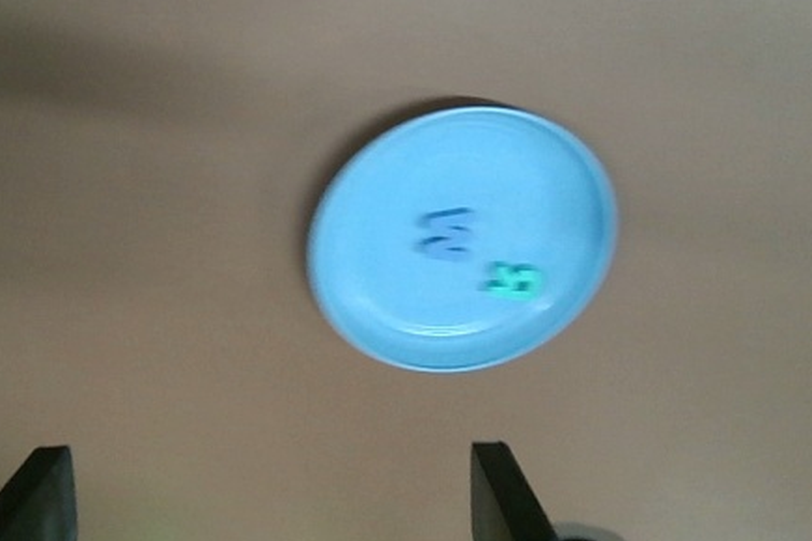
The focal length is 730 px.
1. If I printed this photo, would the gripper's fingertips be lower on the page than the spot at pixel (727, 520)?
No.
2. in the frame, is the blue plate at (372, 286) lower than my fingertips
No.
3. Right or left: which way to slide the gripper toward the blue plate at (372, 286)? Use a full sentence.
With the gripper as reference, the blue plate at (372, 286) sits to the right.
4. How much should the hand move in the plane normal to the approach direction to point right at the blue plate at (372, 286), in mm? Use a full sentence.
The in-plane displacement from the gripper axis to the blue plate at (372, 286) amounts to 49 mm to the right and 41 mm down.
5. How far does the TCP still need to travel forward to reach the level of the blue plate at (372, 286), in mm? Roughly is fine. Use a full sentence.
In the pointing direction, the distance still to close between the jaws and the blue plate at (372, 286) is 328 mm.
